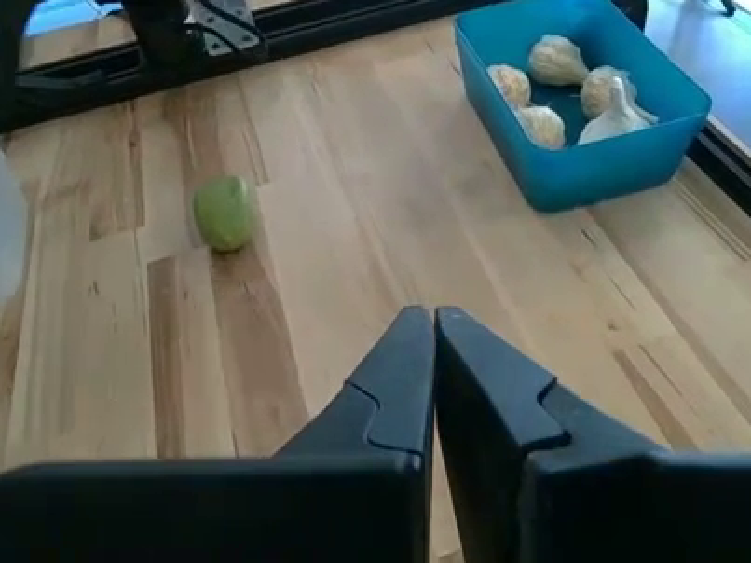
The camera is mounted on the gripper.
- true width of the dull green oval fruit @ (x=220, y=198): 40 millimetres
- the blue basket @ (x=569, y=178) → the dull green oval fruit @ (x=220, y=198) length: 237 millimetres
